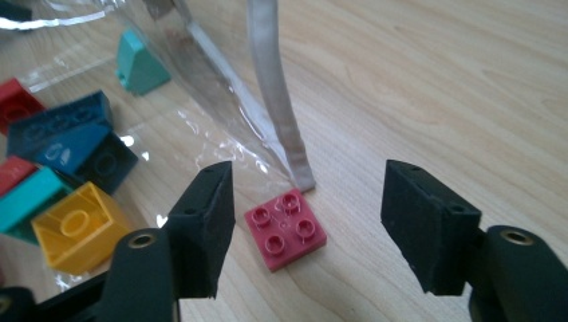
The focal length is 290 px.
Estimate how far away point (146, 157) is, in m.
0.189
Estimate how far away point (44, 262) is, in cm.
15.7
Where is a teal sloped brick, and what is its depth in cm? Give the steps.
Position in the image: (137, 63)
Endpoints: (118, 46), (153, 88)
Size in pixels = sqrt((153 - 118)**2 + (88 - 46)**2) = 55 px
Actual size ~ 3.8 cm
Distance = focal length * actual size / size in pixels = 290 * 3.8 / 55 = 20.0 cm
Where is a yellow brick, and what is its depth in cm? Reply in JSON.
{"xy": [73, 228], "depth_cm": 14.4}
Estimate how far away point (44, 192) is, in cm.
14.3
